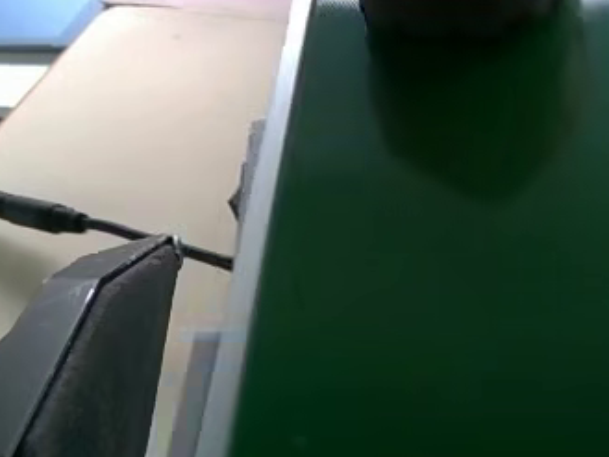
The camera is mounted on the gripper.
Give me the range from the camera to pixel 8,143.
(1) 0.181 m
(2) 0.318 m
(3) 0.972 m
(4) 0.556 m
(2) 0.318 m
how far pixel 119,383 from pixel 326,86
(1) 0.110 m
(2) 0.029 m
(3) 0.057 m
(1) 0.110 m
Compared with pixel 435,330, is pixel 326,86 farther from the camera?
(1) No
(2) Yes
(2) Yes
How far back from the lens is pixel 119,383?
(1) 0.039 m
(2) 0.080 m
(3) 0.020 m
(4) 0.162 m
(2) 0.080 m
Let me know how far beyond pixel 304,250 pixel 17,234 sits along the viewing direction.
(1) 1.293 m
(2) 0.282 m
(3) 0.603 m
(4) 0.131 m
(4) 0.131 m
